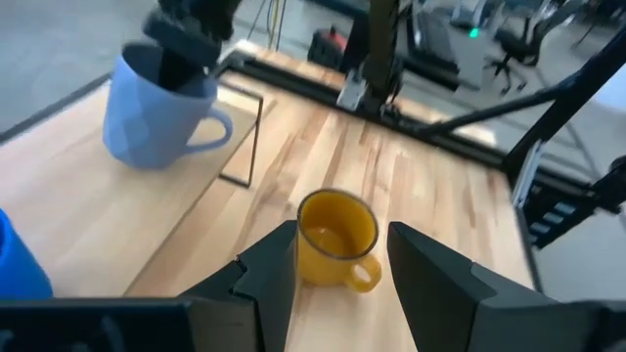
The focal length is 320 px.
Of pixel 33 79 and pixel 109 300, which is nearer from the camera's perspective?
pixel 109 300

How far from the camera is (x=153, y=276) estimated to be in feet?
1.376

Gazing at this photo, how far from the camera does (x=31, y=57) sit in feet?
6.546

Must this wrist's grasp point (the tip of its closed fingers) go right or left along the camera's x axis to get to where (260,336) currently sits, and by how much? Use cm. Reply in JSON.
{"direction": "left", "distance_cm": 2.1}

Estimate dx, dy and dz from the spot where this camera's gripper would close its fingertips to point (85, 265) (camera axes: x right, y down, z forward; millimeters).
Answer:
(-201, 53, 151)

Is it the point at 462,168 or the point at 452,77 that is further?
the point at 452,77

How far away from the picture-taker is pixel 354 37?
45.52 inches

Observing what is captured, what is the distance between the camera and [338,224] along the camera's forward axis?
50.5 centimetres

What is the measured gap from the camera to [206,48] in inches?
9.37

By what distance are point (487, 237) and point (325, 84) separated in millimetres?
573

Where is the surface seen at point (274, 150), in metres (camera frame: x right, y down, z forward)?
(-0.089, -0.062, 0.683)

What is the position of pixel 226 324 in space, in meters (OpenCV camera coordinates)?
(-0.012, 0.020, 0.043)

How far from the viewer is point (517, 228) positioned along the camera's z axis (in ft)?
2.324

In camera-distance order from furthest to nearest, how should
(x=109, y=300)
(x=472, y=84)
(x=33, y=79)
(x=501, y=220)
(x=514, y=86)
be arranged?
1. (x=514, y=86)
2. (x=33, y=79)
3. (x=472, y=84)
4. (x=501, y=220)
5. (x=109, y=300)

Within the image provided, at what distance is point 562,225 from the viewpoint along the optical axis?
0.904 metres

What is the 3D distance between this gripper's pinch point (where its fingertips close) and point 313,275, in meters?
0.361

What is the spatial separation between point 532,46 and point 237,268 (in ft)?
13.698

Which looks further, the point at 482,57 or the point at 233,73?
the point at 482,57

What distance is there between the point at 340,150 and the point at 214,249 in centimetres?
39.0

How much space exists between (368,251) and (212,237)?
23.6cm

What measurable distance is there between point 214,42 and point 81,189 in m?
0.200

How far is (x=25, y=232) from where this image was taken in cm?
25.8

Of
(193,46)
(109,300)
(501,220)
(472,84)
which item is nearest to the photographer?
(109,300)

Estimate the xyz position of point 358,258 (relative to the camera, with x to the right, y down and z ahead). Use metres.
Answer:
(0.055, 0.102, 0.406)

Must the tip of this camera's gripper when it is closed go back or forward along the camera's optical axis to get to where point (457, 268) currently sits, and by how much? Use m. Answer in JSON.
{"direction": "back", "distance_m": 0.038}

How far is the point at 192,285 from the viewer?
1.395 feet
